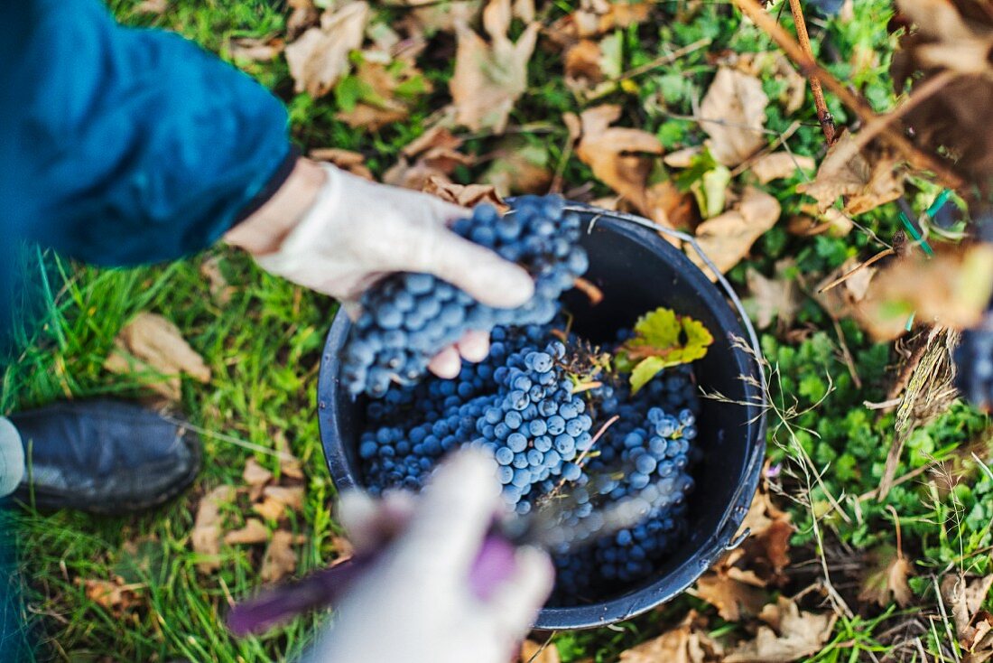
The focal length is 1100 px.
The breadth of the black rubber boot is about 94 millimetres.
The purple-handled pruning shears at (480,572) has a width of 56 millimetres.
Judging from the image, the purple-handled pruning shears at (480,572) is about 227 millimetres long.
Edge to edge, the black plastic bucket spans 297 millimetres.
